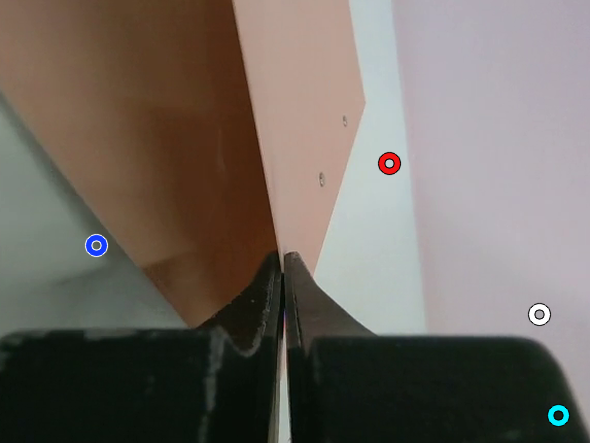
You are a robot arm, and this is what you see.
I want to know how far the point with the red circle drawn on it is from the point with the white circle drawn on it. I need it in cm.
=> 35.1 centimetres
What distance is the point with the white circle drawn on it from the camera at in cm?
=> 63.5 centimetres
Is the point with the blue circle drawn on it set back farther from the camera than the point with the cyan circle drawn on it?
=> Yes
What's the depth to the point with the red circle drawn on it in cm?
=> 53.8 centimetres
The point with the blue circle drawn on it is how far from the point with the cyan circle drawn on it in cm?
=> 15.1 centimetres
